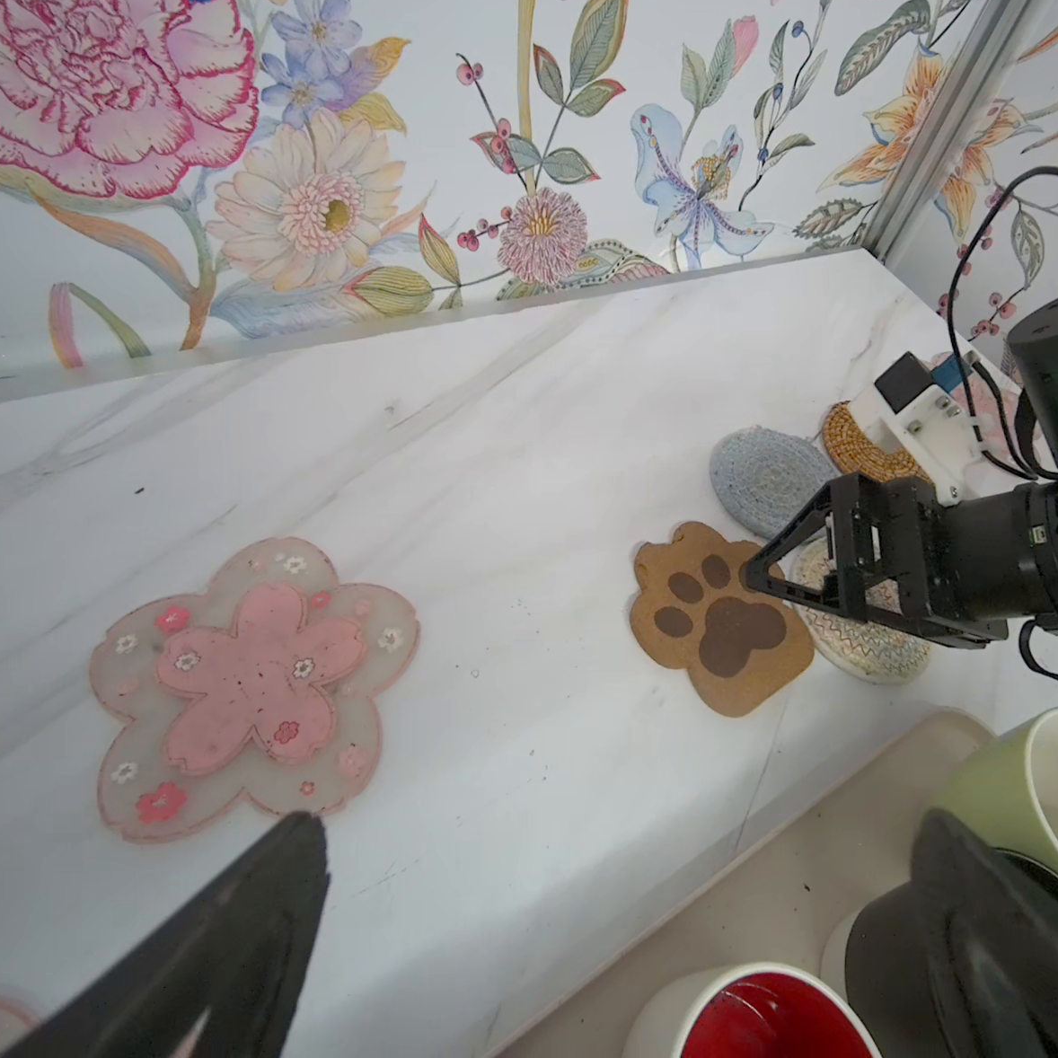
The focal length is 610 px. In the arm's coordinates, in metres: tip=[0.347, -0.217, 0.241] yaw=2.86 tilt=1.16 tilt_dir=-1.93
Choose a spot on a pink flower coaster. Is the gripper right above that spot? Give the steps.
Pink flower coaster: pixel (242, 674)
Going straight down, the gripper lands at: (517, 974)
Offset right in the picture ≈ -0.155 m
Offset up in the picture ≈ 0.119 m
Picture right, in the arm's axes = (cos(yaw), sin(yaw)) = (cos(2.86), sin(2.86)) = (-0.961, 0.278)
Picture up, in the arm's axes = (-sin(yaw), cos(yaw)) = (-0.278, -0.961)
Move = offset right × picture right + offset up × picture up = -0.155 × (-0.961, 0.278) + 0.119 × (-0.278, -0.961) = (0.116, -0.157) m
Target = tip + move = (0.347, -0.217) + (0.116, -0.157) = (0.463, -0.374) m
Distance to move = √(0.116² + (-0.157)²) = 0.195 m
Lined up (within 0.02 m)? 0.195 ≥ 0.02, so no
